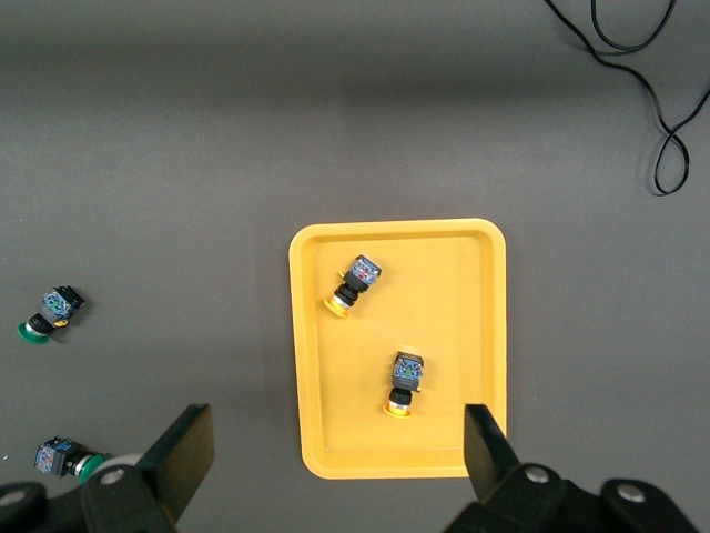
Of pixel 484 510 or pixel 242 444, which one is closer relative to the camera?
pixel 484 510

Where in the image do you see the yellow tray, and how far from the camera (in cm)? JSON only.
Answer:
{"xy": [489, 333], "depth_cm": 54.9}

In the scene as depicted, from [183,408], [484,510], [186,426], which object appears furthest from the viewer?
[183,408]

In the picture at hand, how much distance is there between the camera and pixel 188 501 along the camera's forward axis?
0.131 metres

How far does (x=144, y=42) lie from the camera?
0.540 metres

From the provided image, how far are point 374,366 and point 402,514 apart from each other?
218 millimetres

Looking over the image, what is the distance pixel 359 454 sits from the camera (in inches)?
22.76

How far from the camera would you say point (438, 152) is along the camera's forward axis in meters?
0.539

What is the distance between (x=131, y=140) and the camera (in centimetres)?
55.4

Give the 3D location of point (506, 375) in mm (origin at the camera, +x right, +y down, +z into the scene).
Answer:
(196, 142, 566)

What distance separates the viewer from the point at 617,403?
1.850ft

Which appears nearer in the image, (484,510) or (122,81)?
(484,510)

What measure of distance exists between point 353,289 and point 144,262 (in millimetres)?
285

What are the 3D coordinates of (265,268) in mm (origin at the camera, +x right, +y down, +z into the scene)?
(-121, 0, 566)

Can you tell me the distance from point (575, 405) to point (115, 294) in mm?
635

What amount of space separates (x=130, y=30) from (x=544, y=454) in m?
0.774

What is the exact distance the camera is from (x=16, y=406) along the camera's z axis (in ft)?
1.978

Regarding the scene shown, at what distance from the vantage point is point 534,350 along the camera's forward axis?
56.1cm
